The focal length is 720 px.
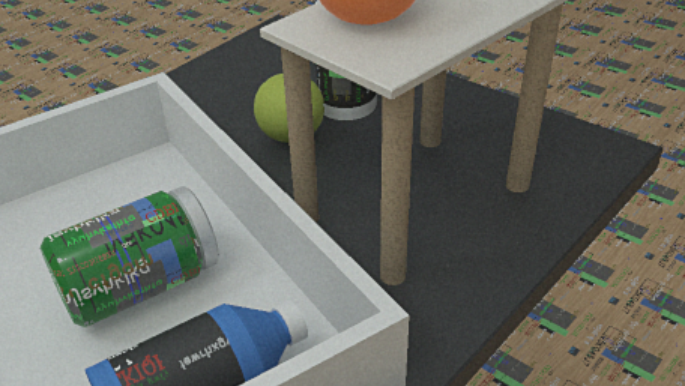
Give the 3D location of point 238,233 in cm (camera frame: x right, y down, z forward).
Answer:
(-9.4, 3.7, 64.2)

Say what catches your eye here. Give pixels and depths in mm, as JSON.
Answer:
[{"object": "bottle", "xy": [191, 365], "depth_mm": 450}, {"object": "jar", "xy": [129, 254], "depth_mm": 530}]

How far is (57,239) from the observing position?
0.526 meters

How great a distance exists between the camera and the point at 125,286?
0.531 metres

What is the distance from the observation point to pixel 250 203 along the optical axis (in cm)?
61.2

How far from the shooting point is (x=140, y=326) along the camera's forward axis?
557 mm

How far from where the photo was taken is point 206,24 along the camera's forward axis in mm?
2809

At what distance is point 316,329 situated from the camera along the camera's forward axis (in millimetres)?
552

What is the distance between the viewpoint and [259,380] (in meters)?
0.427

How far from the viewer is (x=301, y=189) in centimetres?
62.8

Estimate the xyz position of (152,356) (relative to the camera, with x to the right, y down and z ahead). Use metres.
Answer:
(-0.122, 0.105, 0.450)
